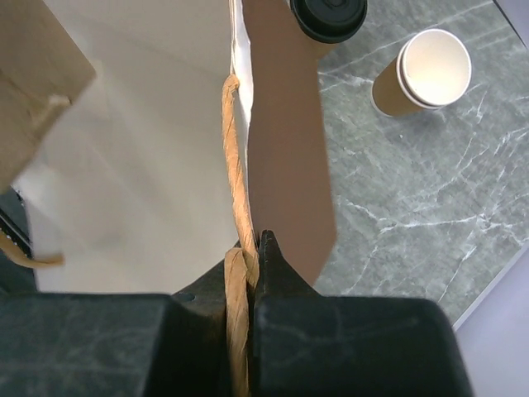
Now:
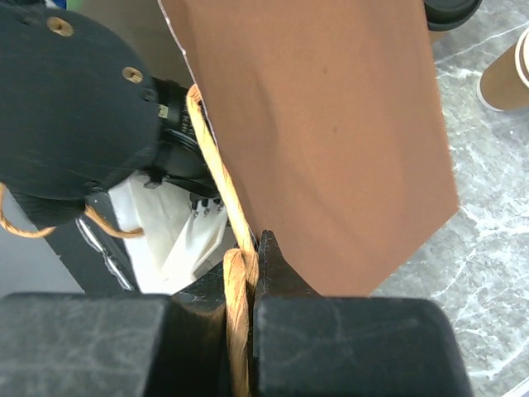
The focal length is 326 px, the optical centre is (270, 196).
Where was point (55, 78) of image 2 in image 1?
out of view
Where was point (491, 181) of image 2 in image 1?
[387, 181]
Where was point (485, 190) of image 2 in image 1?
[382, 190]
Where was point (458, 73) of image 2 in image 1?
[353, 81]
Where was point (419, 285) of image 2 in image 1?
[330, 285]
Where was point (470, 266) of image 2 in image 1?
[374, 262]
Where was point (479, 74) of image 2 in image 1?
[371, 82]
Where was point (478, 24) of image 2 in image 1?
[368, 35]
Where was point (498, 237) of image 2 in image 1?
[396, 233]
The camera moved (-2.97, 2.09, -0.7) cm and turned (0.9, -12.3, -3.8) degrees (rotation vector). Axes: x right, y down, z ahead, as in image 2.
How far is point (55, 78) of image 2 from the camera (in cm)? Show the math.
Match in image 1: out of view, so can't triangulate
Depth by eye ≈ 9.4 cm
